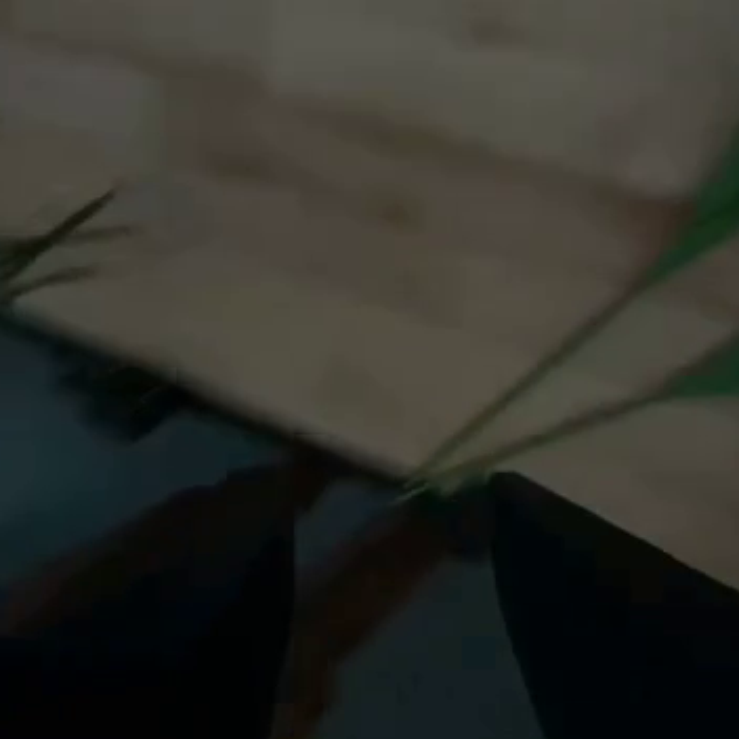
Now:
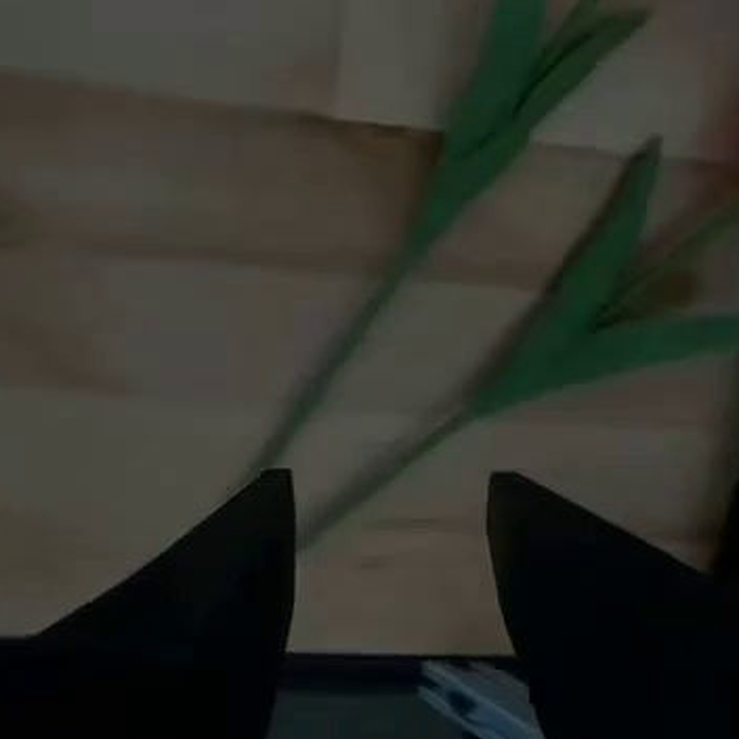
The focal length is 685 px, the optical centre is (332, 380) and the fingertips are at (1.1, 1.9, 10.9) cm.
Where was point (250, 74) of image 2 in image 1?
[571, 148]
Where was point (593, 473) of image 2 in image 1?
out of view
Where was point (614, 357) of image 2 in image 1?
out of view
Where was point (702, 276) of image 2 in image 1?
out of view
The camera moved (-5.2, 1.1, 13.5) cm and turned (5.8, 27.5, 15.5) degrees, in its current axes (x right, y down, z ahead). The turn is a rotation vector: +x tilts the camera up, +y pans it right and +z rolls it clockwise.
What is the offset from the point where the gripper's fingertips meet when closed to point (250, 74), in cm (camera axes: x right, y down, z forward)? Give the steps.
In image 1: (571, 148)
Lens distortion: small
With the camera's turn undone = (571, 148) rotated by (-5.8, -27.5, -15.5) degrees = (177, 220)
Parallax in y = 220 − 74 = 146 px
Pixels from centre = 220 − 380 = -160 px
Depth = (focal length × move down − pixels from centre × move ahead) / parallax = (685 × 1.1 − (-160) × 13.5) / 146 = (753.5 − (-2160)) / 146 = 2913.5 / 146 = 20.0 cm
Right of the camera = (x − centre x) × depth / focal length = (250 − 332) × 20.0 / 685 = -2.4 cm
Down from the camera = (y − centre y) × depth / focal length = (74 − 380) × 20.0 / 685 = -8.9 cm
Offset = (right, down, depth) − fingertips = (-2.4, -8.9, 20.0) − (1.1, 1.9, 10.9) = (-3.5, -10.8, 9.1) cm
Between the fingers? no
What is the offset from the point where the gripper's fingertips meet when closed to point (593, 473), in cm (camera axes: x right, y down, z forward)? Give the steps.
In image 1: out of view, so can't triangulate
Depth by eye ≈ 25.4 cm
Right of the camera = (x − centre x) × depth / focal length = (593 − 332) × 25.4 / 685 = 9.7 cm
Down from the camera = (y − centre y) × depth / focal length = (473 − 380) × 25.4 / 685 = 3.4 cm
Offset = (right, down, depth) − fingertips = (9.7, 3.4, 25.4) − (1.1, 1.9, 10.9) = (8.6, 1.5, 14.5) cm
Between the fingers? no
